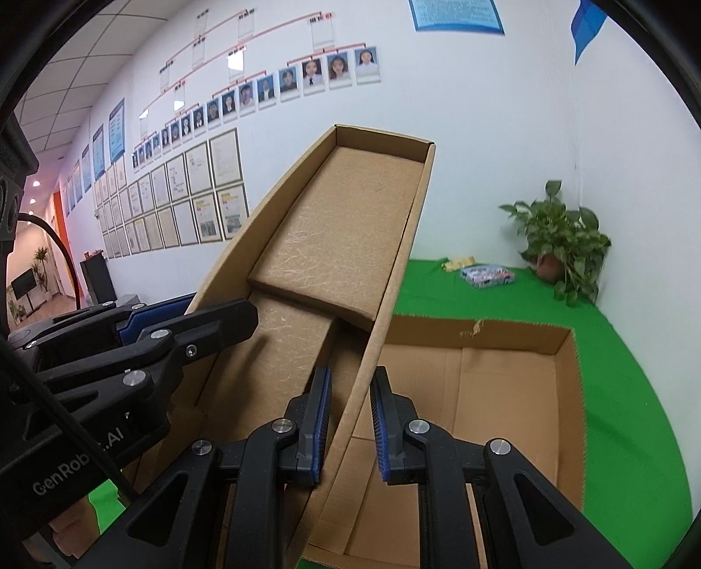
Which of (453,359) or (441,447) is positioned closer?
(441,447)

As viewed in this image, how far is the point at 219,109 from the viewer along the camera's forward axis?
1.197m

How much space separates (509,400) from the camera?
0.396 meters

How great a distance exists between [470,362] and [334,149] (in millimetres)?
430

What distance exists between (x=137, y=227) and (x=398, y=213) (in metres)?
2.881

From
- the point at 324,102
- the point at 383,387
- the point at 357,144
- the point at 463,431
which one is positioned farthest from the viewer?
the point at 324,102

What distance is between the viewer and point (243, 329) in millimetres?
121

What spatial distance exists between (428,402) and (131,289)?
353.5cm

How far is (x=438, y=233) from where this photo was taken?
3.913ft

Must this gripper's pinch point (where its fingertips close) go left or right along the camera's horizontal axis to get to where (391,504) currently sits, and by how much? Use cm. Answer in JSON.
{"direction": "right", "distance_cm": 6.1}

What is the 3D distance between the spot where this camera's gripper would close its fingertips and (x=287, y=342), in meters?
0.038

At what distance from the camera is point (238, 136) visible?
125.8cm

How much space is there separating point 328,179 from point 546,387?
50.0cm

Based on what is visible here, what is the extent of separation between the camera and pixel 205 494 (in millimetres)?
48

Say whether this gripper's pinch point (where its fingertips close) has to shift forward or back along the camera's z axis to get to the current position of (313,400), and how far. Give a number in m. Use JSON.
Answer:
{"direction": "back", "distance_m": 0.036}

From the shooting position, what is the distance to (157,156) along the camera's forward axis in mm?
1509

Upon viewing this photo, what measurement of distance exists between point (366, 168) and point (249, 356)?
0.155m

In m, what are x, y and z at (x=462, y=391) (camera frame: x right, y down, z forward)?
(0.199, 0.156, 0.433)

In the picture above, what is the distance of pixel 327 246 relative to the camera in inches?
6.05

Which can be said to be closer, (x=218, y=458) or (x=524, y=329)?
(x=218, y=458)

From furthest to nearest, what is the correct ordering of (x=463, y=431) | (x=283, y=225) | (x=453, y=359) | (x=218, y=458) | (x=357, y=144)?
(x=453, y=359) → (x=463, y=431) → (x=357, y=144) → (x=283, y=225) → (x=218, y=458)

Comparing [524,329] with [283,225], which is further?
[524,329]

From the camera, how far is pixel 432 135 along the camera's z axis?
0.979m

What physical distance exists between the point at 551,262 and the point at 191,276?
7.726ft

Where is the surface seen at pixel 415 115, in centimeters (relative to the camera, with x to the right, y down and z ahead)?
(28.7, -83.1, 95.6)

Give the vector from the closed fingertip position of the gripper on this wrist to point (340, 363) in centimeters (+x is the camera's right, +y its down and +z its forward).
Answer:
(-0.6, -0.4, 1.3)

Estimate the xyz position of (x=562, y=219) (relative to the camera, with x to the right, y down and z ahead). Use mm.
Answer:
(836, -332, 781)
